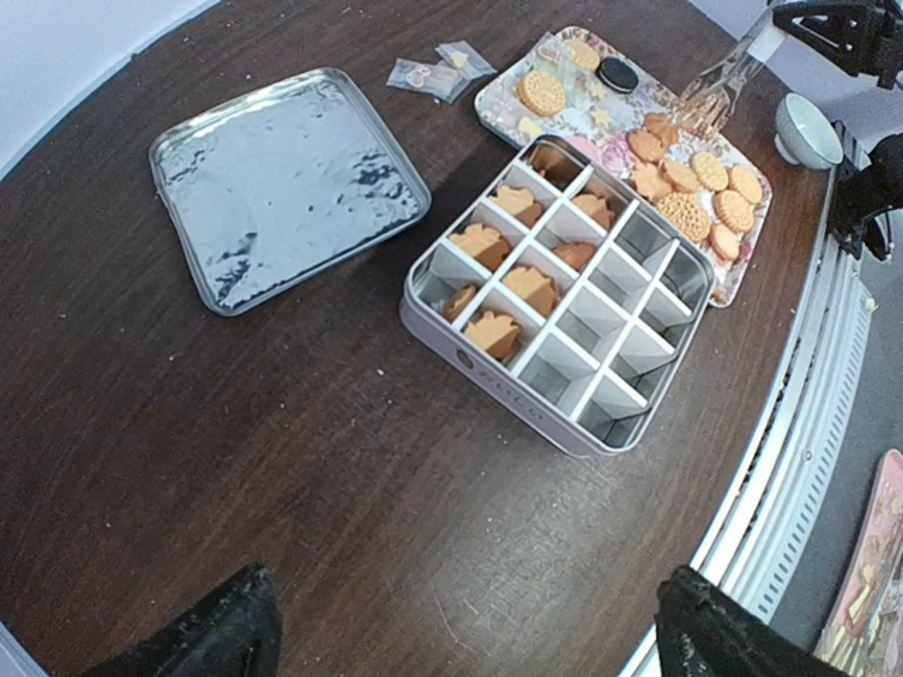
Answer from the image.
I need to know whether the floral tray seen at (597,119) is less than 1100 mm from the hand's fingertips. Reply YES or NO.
YES
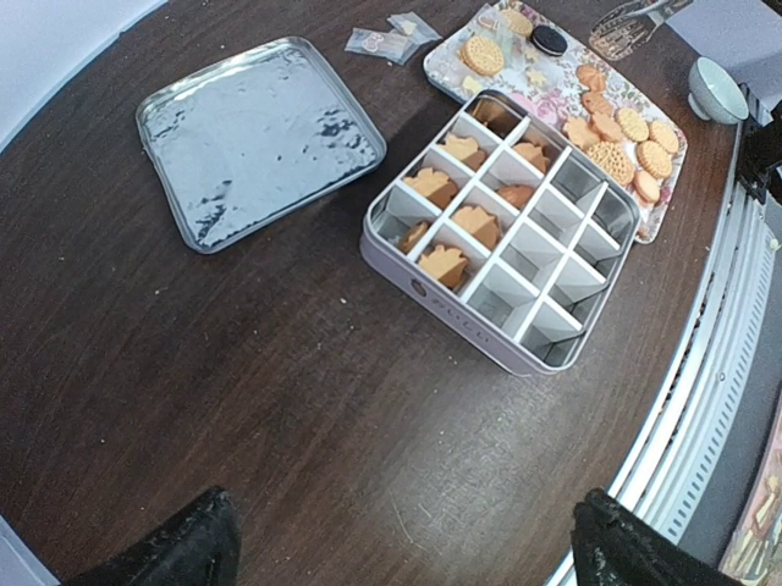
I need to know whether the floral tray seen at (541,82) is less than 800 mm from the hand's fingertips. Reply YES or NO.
YES
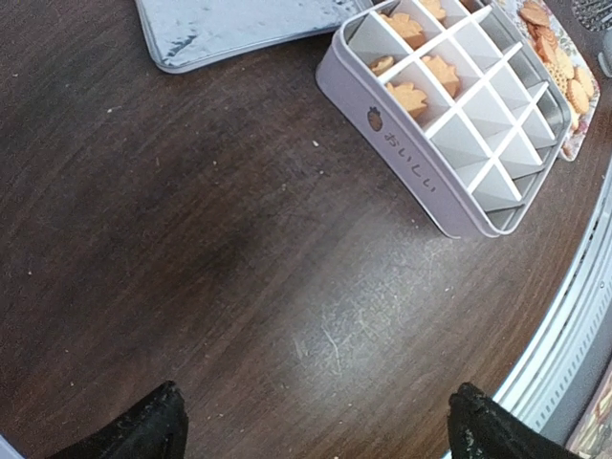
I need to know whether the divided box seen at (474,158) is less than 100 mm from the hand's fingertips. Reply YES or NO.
NO
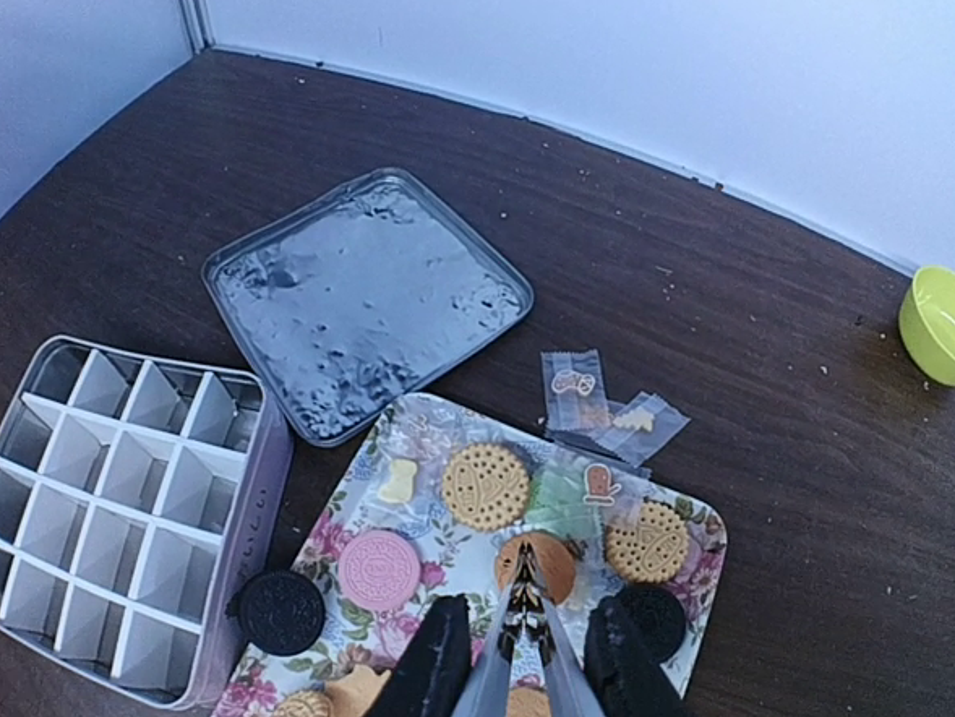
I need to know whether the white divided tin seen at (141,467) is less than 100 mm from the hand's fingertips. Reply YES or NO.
NO
